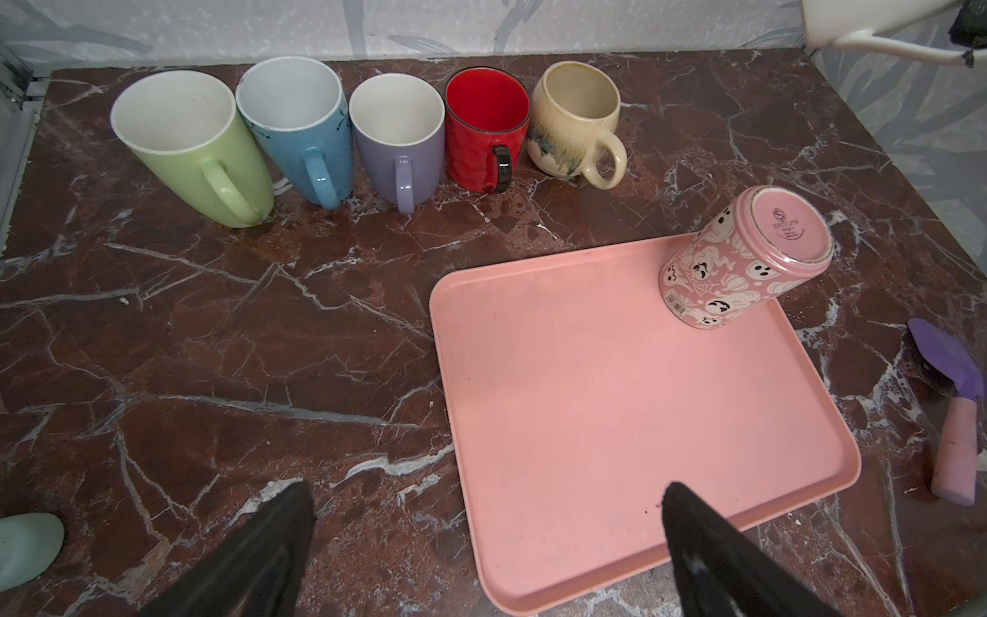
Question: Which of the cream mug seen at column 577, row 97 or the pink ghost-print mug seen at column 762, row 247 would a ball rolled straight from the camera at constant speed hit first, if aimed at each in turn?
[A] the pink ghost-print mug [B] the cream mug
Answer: A

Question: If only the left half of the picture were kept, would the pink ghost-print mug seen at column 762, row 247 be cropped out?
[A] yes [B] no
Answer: A

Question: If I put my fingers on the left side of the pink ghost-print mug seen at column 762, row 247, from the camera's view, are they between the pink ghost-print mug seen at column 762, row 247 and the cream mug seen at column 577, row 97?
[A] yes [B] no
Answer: A

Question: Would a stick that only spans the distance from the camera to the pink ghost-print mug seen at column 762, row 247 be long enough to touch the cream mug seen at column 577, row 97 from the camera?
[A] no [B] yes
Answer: A

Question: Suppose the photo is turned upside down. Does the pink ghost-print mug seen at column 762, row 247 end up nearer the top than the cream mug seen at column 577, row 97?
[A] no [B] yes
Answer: B

